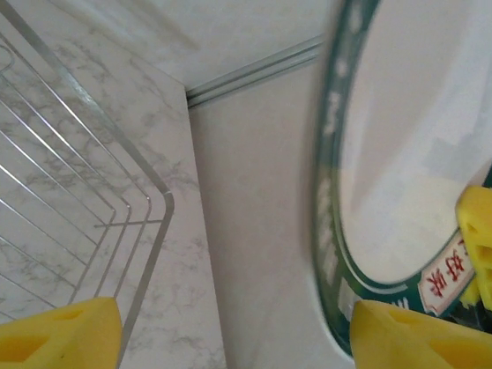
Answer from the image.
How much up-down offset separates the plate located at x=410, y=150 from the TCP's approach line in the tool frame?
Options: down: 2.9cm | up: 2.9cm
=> up: 2.9cm
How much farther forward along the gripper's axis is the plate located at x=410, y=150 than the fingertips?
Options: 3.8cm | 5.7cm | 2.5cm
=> 5.7cm
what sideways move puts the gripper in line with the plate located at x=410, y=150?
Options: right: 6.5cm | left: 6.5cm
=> right: 6.5cm
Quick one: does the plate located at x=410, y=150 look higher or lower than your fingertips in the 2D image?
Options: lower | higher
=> higher
